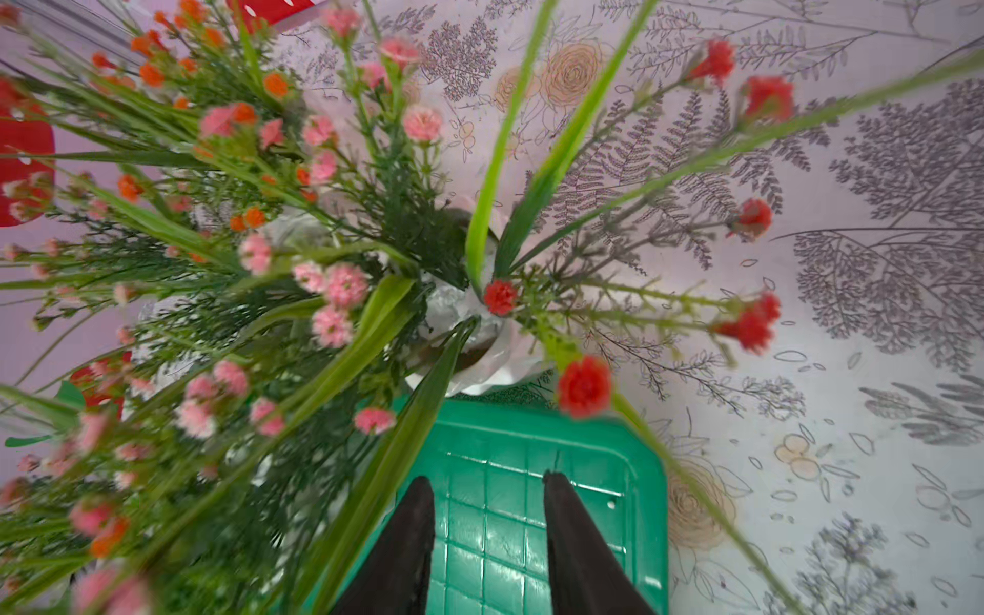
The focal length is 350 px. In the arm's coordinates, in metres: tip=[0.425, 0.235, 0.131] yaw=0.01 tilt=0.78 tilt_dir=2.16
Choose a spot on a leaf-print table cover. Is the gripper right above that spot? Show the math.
Leaf-print table cover: pixel (832, 445)
Spot straight below the gripper: (585, 431)
Gap right in the picture ≈ 0.105 m
Gap up in the picture ≈ 0.004 m
Picture right, in the arm's axes = (cos(yaw), sin(yaw)) = (cos(0.01), sin(0.01)) = (1.000, 0.010)
Picture up, in the arm's axes = (-sin(yaw), cos(yaw)) = (-0.010, 1.000)
Move = gap right × picture right + gap up × picture up = 0.105 × (1.000, 0.010) + 0.004 × (-0.010, 1.000) = (0.105, 0.005) m
Target = tip + move = (0.425, 0.235) + (0.105, 0.005) = (0.530, 0.240) m
Distance to move = √(0.105² + 0.005²) = 0.105 m
Lined up (within 0.02 m)? 0.105 ≥ 0.02, so no
